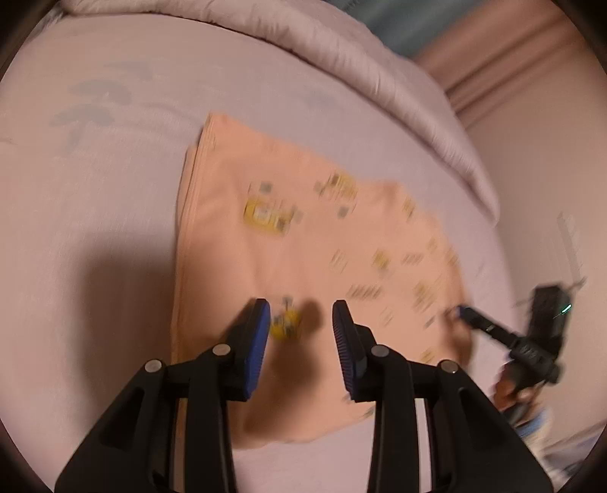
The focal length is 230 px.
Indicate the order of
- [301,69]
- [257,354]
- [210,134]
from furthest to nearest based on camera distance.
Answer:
[301,69]
[210,134]
[257,354]

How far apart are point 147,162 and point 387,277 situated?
0.686 feet

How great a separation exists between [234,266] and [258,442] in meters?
0.107

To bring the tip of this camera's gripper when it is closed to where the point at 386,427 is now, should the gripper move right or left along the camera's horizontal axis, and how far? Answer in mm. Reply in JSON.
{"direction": "right", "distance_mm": 22}

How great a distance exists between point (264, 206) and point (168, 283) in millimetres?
81

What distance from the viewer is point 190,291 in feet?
0.376

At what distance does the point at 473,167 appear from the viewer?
51.3cm

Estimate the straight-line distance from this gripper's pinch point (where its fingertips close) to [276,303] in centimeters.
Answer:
1.8

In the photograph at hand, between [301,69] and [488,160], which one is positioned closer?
[301,69]

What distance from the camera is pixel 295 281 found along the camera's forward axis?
153 mm

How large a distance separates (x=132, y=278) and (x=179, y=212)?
0.049 m

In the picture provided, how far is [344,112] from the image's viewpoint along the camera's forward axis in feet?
0.960

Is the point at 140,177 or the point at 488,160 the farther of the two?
the point at 488,160

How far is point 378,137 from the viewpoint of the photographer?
12.76 inches

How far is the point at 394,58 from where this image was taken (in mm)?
587

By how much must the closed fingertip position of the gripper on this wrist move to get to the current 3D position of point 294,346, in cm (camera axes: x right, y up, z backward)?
(-0.4, -2.3, -0.4)

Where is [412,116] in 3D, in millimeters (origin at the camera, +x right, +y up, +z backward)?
(220, 269, -378)

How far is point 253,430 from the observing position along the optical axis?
0.102 m

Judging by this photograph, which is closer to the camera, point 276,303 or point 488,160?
point 276,303

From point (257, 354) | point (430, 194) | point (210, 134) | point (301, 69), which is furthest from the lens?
point (430, 194)

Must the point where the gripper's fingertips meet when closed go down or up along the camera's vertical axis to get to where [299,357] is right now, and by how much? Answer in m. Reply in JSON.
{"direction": "down", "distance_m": 0.030}

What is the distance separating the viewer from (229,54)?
0.208 meters

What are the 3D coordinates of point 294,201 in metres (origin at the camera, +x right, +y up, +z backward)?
(-0.006, 0.038, -0.174)

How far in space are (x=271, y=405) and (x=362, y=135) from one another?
1.068ft

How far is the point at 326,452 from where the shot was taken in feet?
0.404

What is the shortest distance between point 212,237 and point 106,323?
8.1 centimetres

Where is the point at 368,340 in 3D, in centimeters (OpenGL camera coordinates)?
(2.7, -3.6, -8.9)
